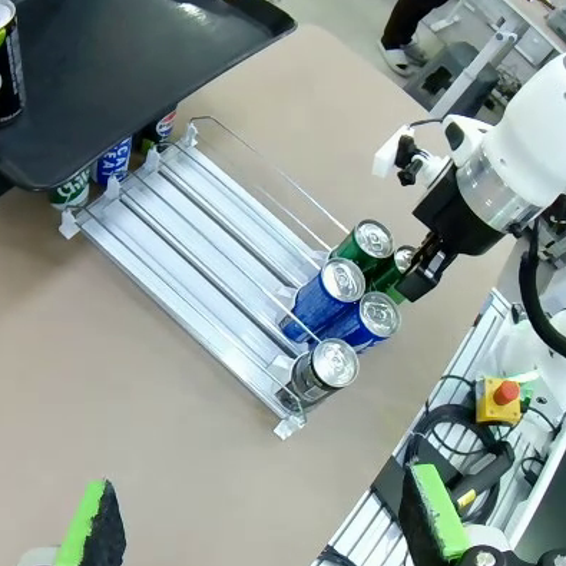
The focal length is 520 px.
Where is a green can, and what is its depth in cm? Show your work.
Pixel: (367, 245)
Opposite edges: (348, 233), (379, 263)
Apparent size = sqrt((379 - 348)^2 + (263 - 233)^2) = 43 px
Physical size ≈ 4.9 cm
Depth = focal length * physical size / apparent size = 520 * 4.9 / 43 = 59.3 cm
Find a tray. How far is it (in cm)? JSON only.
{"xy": [112, 59], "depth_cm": 50.8}
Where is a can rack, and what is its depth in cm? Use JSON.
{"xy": [224, 257], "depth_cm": 66.4}
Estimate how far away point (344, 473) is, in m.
0.619
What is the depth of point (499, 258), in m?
0.824
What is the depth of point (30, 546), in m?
0.497
